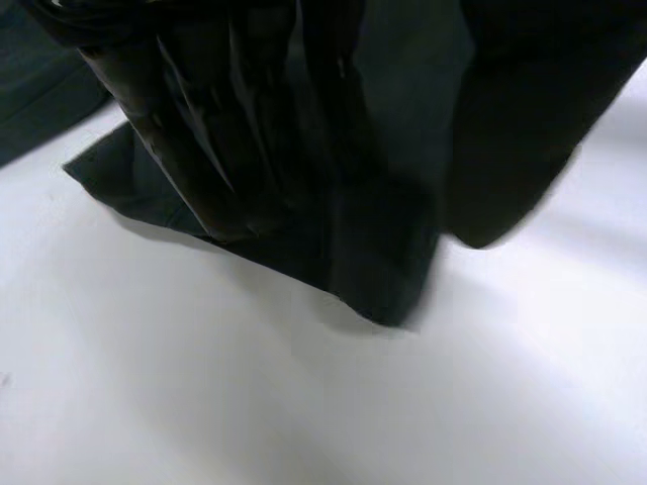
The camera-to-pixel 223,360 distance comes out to 0.202 metres.
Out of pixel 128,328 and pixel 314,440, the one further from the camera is pixel 128,328.
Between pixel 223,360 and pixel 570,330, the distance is 0.173 metres.
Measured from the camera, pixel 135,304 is 0.220 metres away.
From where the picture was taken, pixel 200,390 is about 0.197 metres away.
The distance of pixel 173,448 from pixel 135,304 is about 0.079 metres.
